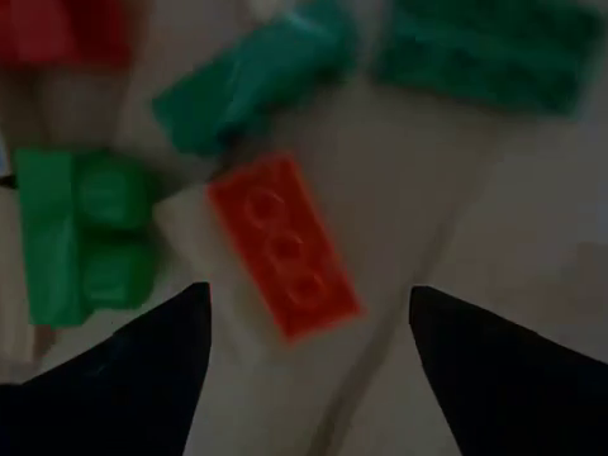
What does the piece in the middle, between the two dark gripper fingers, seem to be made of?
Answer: It seems to be made of plastic.
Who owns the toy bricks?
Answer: The photo can't tell me who owns them.
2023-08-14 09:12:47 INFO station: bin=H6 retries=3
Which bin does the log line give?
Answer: Bin H6
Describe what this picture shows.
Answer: A dim, blurry close-up shows red and green toy bricks scattered on a pale surface, with two dark gripper fingers reaching in from the bottom.
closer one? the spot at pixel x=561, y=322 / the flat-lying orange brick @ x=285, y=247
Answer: The flat-lying orange brick @ x=285, y=247
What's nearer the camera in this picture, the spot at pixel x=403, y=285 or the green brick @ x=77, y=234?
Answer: The green brick @ x=77, y=234
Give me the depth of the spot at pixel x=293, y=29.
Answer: About 5.1 inches
